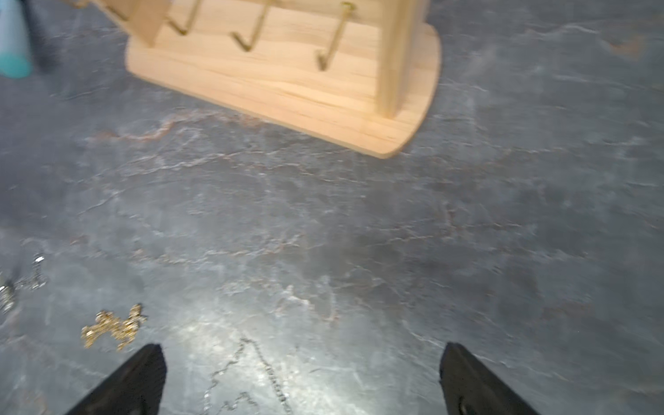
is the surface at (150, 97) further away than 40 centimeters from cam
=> No.
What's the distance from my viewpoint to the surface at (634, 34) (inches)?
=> The surface at (634, 34) sits about 7.6 inches away.
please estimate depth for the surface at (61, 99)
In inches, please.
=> It's 10.0 inches away.
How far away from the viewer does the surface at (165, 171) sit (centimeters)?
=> Its depth is about 22.8 centimeters.
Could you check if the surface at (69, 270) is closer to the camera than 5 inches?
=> No.
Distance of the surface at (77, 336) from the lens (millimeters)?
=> Looks like 221 millimeters.
